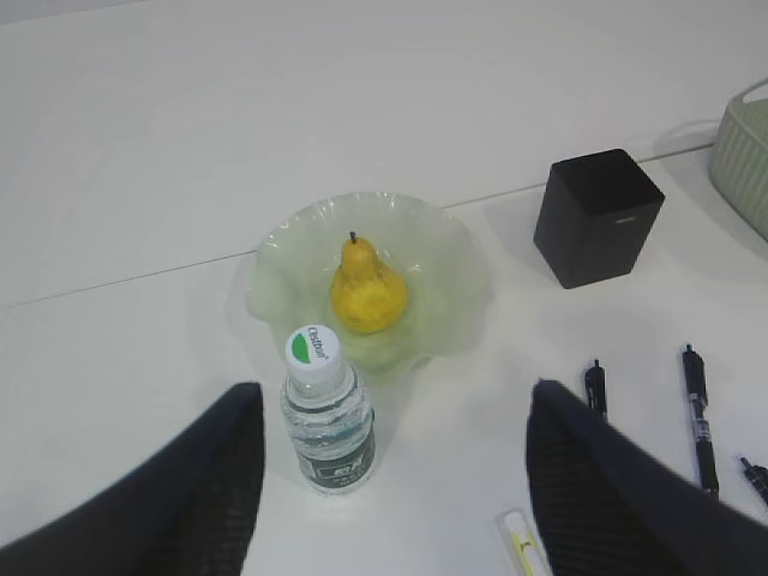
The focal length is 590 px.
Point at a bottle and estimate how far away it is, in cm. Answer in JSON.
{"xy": [327, 412], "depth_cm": 36.1}
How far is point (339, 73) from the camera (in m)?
0.834
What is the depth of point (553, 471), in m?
0.104
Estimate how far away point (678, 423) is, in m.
0.490
